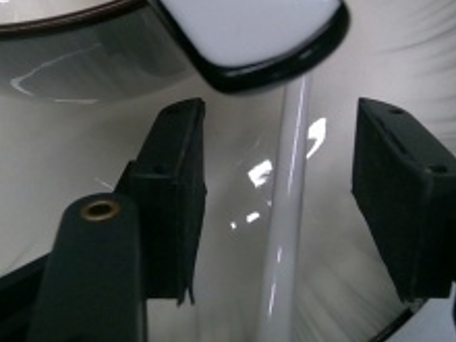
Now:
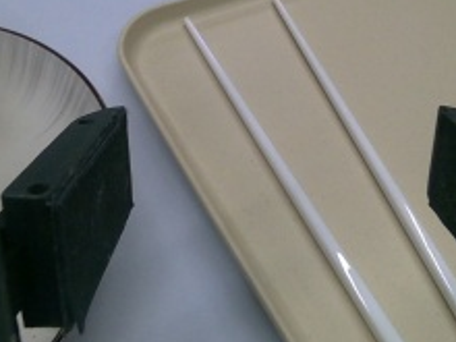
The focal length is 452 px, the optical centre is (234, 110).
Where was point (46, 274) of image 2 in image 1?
on the gripper
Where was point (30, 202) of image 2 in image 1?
on the gripper
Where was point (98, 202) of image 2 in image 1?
on the gripper
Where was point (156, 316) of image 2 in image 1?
out of view
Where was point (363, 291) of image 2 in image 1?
out of view
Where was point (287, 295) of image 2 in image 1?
out of view
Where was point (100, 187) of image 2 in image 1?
on the gripper
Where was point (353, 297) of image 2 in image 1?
out of view
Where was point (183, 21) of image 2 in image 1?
out of view
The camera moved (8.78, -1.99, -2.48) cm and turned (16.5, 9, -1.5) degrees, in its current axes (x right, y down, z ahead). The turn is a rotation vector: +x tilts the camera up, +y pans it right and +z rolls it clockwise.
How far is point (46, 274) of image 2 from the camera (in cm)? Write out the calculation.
Same point in image 1: it moves with the camera, so can't triangulate
Estimated depth: about 6.7 cm
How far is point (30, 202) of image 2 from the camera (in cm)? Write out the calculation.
Same point in image 1: it moves with the camera, so can't triangulate
Estimated depth: about 6.5 cm
